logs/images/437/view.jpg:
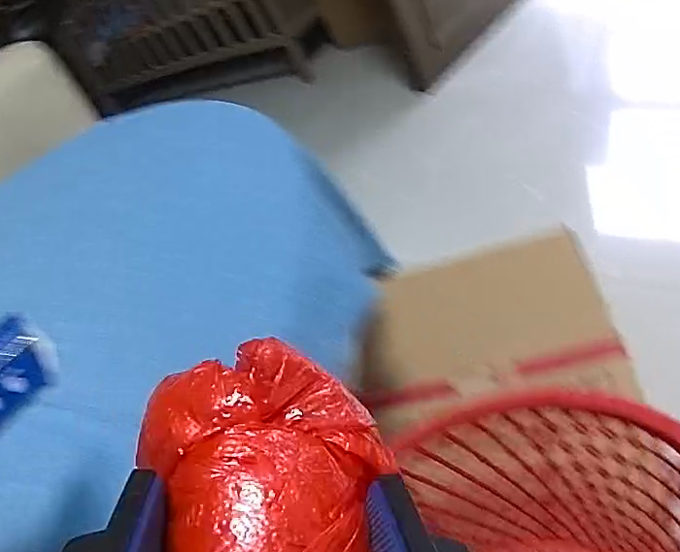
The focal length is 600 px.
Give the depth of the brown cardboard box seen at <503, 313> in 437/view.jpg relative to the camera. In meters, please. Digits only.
0.51

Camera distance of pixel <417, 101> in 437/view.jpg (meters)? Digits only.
1.77

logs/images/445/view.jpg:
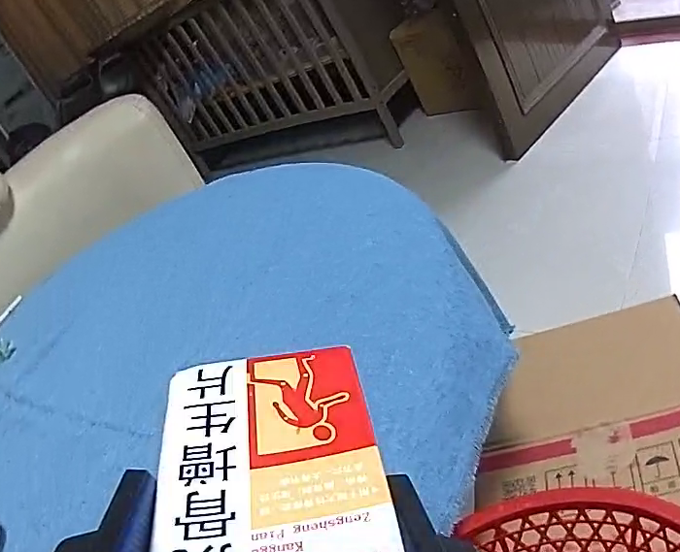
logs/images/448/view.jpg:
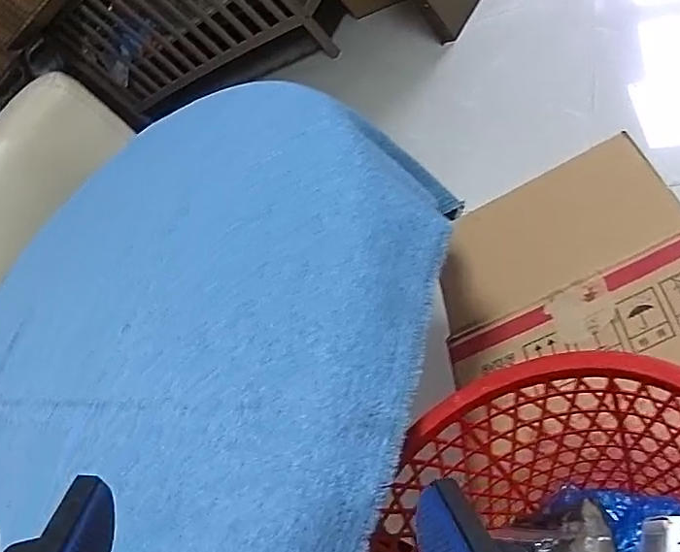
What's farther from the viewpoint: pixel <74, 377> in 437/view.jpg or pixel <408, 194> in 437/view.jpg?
pixel <408, 194> in 437/view.jpg

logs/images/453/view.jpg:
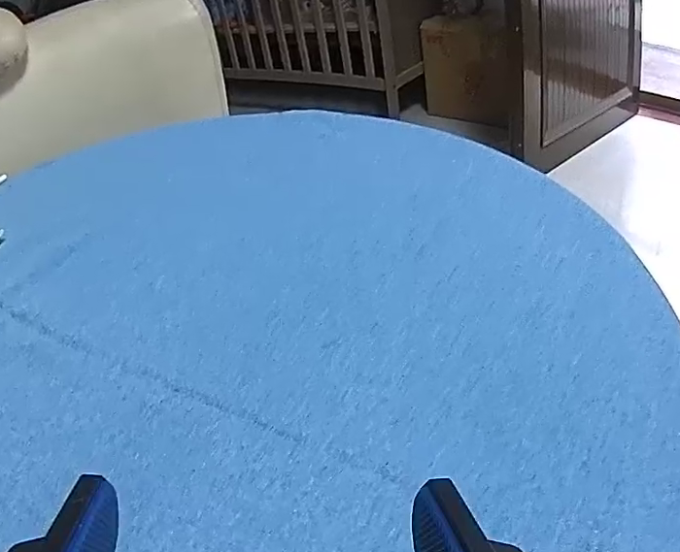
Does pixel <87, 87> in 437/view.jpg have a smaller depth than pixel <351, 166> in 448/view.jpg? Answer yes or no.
no

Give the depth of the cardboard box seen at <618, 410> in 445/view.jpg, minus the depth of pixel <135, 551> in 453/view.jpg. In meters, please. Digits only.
0.22

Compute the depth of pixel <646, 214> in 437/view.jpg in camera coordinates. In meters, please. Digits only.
1.11

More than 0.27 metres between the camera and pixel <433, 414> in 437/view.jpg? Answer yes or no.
yes

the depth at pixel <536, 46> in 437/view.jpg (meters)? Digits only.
1.75

